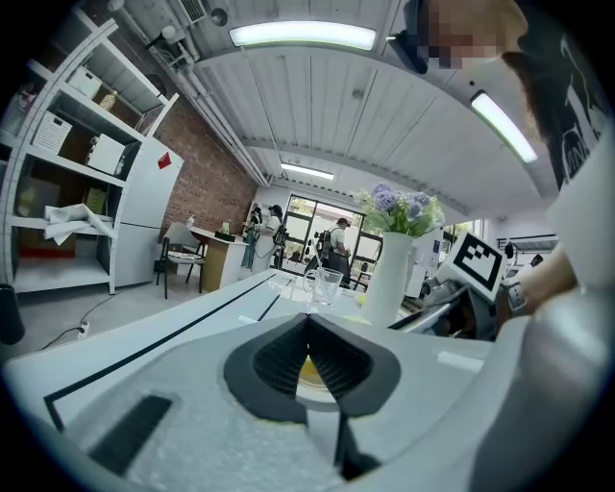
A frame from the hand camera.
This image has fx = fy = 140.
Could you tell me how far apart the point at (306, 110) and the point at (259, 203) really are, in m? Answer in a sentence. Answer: The distance from the point at (306, 110) to the point at (259, 203) is 3.14 m.
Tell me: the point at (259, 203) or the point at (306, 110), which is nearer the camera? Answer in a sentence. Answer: Between the point at (259, 203) and the point at (306, 110), the one more in the foreground is the point at (306, 110).
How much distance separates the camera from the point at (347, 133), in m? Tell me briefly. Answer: The depth of the point at (347, 133) is 2.03 m.
